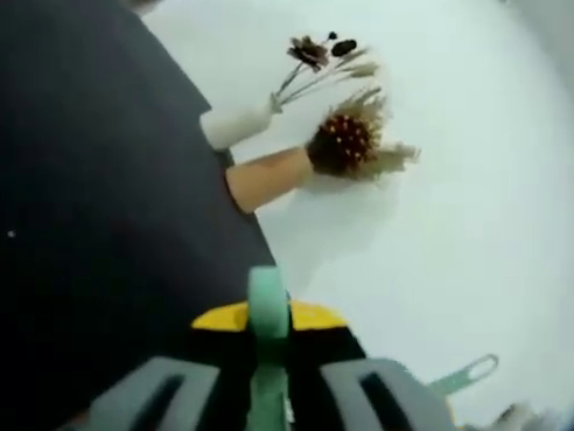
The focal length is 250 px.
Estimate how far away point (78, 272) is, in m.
0.07
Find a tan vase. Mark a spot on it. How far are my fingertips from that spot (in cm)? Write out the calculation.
Where the fingertips would meet: pixel (266, 281), depth: about 12.4 cm
Tan vase: pixel (260, 180), depth: about 39.6 cm
Ahead = object depth - fingertip depth = 39.6 - 12.4 = 27.2 cm
Right of the fingertips: about -1.4 cm
Down from the fingertips: about -6.0 cm
Distance = sqrt(ahead^2 + right^2 + down^2) = sqrt(27.2^2 + (-1.4)^2 + (-6.0)^2) = 27.9 cm
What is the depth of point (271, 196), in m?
0.41
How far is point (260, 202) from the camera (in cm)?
41.3
